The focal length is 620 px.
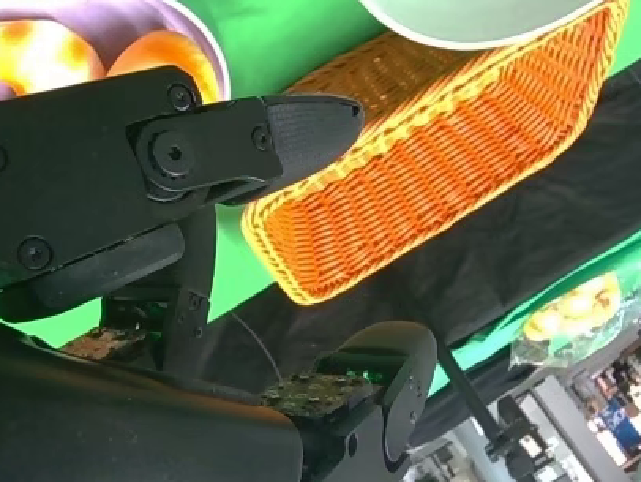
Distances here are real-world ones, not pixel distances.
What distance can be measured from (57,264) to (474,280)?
36.79 inches

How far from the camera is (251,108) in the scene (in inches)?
3.91

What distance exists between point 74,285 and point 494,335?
978mm

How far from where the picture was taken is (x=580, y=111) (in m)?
0.513

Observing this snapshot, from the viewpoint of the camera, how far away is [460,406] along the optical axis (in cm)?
127.8

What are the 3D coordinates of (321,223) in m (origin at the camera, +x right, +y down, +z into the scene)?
(0.001, -0.015, 0.539)

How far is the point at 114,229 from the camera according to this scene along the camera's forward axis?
8.3 centimetres

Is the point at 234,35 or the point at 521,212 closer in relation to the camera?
the point at 234,35

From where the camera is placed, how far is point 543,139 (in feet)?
1.771

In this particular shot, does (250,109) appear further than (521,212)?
No

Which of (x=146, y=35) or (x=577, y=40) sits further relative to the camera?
(x=577, y=40)

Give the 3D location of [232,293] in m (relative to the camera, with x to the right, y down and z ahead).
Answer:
(-0.087, 0.052, 0.611)

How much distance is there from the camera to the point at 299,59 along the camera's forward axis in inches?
16.82

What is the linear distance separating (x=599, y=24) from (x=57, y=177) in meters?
0.459

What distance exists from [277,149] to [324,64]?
1.169ft

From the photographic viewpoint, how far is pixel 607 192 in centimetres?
100.6

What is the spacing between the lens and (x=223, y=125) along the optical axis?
0.094 meters

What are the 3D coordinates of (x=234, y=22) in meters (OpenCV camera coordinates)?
(-0.052, -0.130, 0.375)

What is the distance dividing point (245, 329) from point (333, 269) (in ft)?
1.554

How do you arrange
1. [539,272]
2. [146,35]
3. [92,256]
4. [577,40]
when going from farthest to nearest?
1. [539,272]
2. [577,40]
3. [146,35]
4. [92,256]

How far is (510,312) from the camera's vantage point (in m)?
0.959

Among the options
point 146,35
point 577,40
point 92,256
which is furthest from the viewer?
point 577,40

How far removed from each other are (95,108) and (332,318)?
0.906 metres
